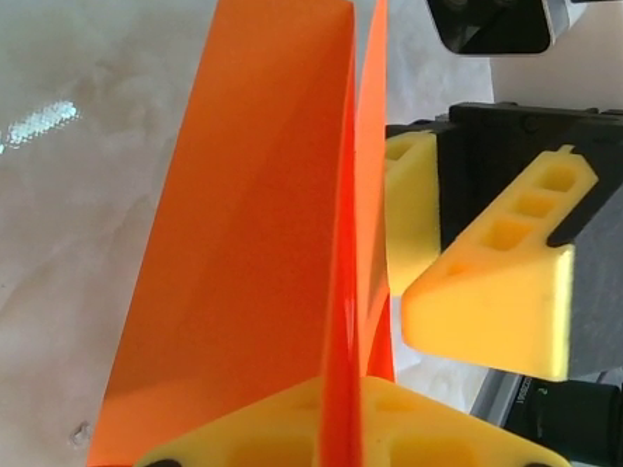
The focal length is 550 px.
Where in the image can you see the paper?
(251, 226)

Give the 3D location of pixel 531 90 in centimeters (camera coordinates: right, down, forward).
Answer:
(6.8, -4.4, 16.5)

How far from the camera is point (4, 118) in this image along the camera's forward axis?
15.3 cm

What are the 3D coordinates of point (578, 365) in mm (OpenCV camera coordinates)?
(57, 28, 116)

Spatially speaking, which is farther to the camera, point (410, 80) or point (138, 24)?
point (410, 80)

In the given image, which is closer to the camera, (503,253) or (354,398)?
(354,398)

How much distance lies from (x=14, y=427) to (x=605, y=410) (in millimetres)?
370

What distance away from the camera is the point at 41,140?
160 millimetres

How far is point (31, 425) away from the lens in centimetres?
15.9

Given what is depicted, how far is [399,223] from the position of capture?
0.496 feet

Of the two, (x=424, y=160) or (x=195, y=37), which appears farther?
(x=195, y=37)

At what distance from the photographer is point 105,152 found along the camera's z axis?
0.573 feet

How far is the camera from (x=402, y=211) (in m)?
0.151

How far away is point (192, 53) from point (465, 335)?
5.66 inches

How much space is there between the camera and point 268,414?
0.078 m

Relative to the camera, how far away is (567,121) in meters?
0.146

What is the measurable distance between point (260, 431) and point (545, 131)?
0.389ft

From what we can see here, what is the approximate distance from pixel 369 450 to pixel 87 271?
127 millimetres
